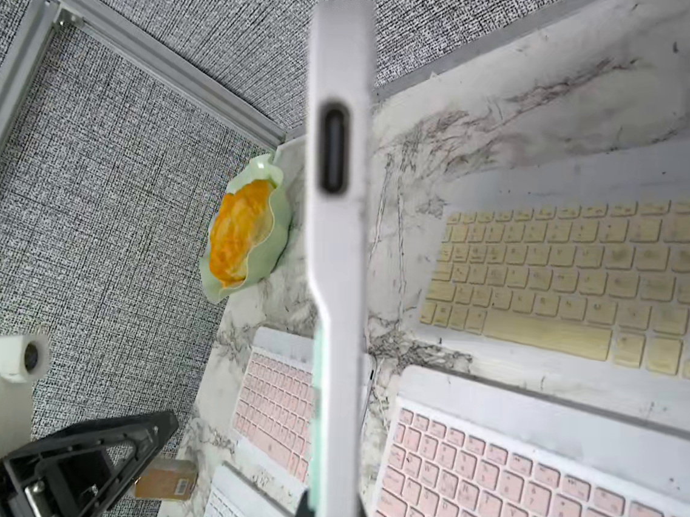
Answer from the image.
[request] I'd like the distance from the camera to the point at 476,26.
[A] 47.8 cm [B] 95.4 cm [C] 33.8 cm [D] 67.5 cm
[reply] [A]
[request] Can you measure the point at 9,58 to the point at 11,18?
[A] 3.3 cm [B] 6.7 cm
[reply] [B]
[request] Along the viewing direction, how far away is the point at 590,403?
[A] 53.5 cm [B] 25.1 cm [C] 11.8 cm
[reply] [B]
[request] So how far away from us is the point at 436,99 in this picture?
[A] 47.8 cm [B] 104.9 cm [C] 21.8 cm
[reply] [A]
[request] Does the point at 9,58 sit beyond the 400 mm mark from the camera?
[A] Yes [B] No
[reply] [A]
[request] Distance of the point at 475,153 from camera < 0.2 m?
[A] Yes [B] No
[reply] [B]
